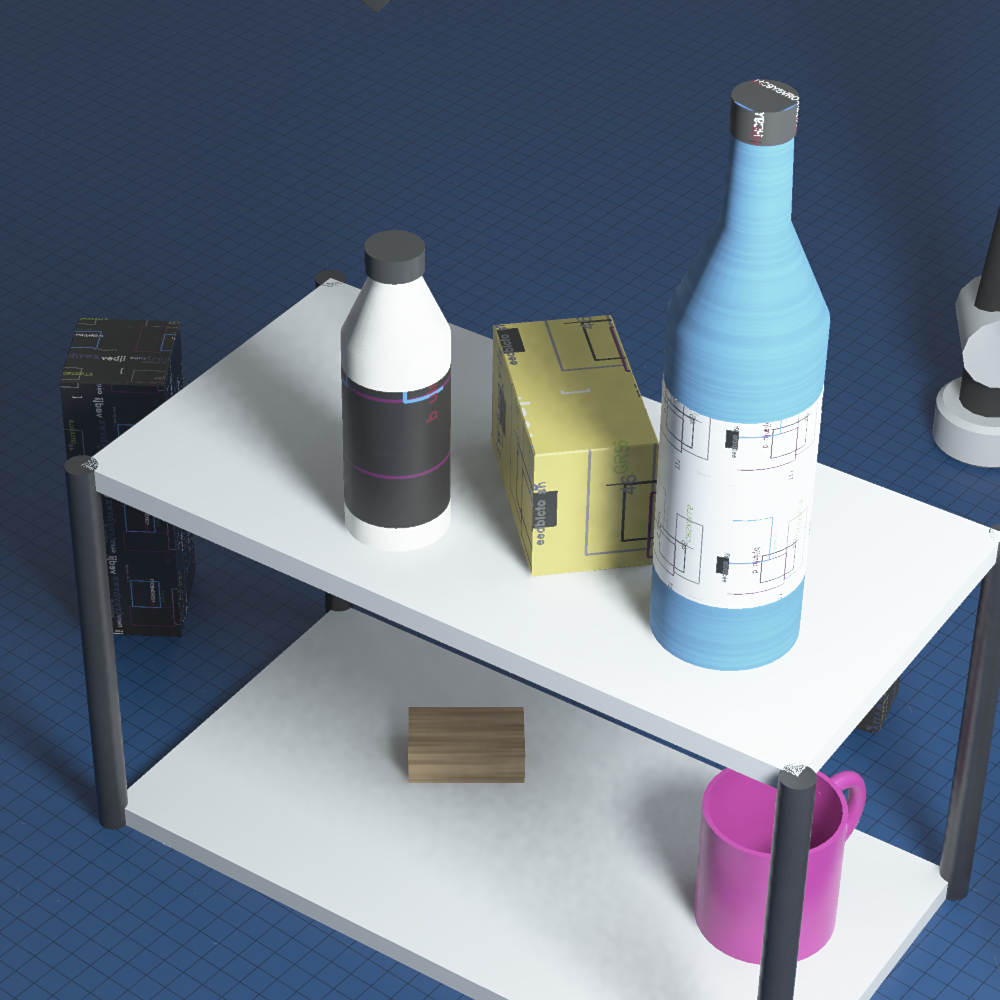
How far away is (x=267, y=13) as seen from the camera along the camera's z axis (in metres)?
2.529

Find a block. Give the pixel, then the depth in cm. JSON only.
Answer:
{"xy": [466, 745], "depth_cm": 170.8}

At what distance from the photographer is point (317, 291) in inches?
66.55

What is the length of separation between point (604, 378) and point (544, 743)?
336mm

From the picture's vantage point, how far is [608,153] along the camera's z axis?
7.681 feet

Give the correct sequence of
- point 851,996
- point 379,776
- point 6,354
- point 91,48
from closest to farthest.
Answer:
point 851,996 < point 379,776 < point 6,354 < point 91,48

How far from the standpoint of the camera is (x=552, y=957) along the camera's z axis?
1602 millimetres

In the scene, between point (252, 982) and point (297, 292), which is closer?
point (252, 982)

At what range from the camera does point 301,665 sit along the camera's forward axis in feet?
5.908

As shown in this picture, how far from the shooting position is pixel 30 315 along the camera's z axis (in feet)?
7.018

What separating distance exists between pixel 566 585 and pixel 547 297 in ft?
2.373

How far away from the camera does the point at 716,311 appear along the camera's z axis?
51.46 inches

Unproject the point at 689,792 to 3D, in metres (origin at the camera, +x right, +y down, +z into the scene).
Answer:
(0.113, 0.175, 1.712)

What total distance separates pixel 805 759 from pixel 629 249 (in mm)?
914

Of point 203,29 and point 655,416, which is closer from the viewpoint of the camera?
point 655,416

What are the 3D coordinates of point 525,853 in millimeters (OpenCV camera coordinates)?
(15, 206, 1668)

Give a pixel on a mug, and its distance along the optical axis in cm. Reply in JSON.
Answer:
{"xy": [746, 871], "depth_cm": 156.1}

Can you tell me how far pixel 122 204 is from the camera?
2268 mm

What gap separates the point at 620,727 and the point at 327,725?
0.179 metres
